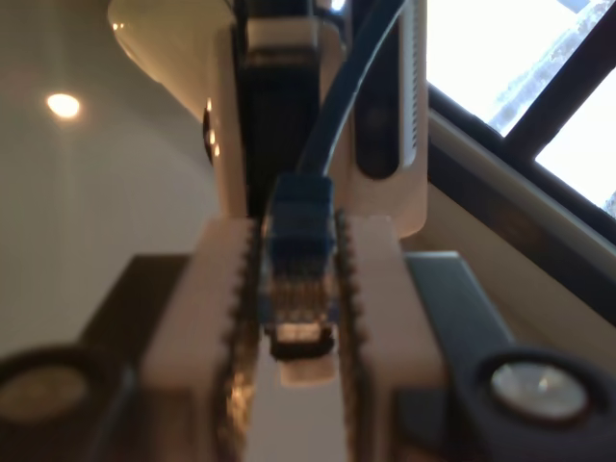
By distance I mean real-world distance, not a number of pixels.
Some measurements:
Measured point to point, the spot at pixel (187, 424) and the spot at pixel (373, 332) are 29 millimeters apart.
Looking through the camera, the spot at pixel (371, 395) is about 76 millimeters away.
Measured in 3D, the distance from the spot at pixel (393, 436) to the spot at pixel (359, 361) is 12 millimeters.
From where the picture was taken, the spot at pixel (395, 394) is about 76 millimeters away.
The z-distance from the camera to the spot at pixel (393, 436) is 72 millimeters.
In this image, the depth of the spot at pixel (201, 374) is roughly 79 millimeters.
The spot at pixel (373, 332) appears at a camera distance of 86 millimeters.
